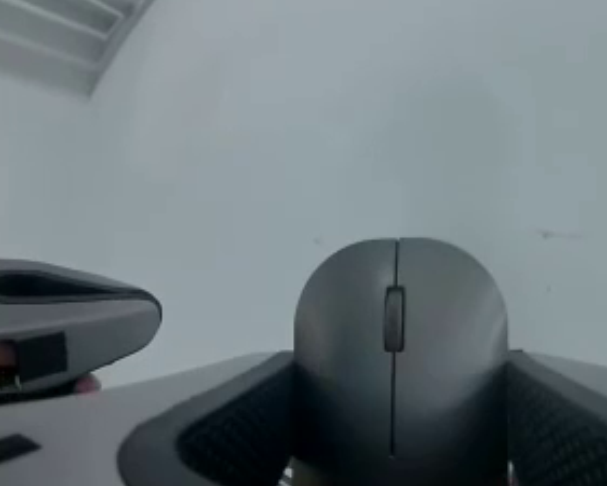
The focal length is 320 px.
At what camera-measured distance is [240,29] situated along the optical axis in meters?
0.892

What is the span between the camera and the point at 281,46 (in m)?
0.799

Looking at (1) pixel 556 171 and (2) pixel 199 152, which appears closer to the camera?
(1) pixel 556 171

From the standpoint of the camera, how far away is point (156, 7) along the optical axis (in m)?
1.206

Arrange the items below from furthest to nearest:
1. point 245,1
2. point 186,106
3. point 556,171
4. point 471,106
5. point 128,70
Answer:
point 128,70 → point 186,106 → point 245,1 → point 471,106 → point 556,171

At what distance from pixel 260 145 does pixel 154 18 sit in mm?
947

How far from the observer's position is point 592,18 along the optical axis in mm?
369

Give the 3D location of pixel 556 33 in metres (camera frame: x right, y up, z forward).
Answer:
(0.465, 0.400, 0.418)

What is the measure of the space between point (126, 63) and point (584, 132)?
1.697m

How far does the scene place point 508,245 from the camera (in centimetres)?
51.4

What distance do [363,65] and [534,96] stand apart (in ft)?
1.252

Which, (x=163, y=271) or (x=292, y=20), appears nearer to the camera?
(x=292, y=20)

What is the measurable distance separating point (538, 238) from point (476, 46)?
0.408m

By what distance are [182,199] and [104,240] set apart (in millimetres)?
604

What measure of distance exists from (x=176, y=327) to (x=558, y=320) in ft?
3.516

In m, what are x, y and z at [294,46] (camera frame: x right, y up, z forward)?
(-0.044, 0.508, 0.774)

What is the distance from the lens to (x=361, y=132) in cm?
67.5

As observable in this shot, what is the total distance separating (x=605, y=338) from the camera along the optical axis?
416 mm

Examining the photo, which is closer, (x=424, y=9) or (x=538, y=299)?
(x=538, y=299)

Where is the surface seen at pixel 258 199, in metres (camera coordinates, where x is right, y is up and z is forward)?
(-0.118, 0.109, 0.854)

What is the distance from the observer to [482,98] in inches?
20.44

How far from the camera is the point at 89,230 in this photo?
1489 millimetres

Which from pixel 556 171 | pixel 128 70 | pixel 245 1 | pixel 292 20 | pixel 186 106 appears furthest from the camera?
pixel 128 70
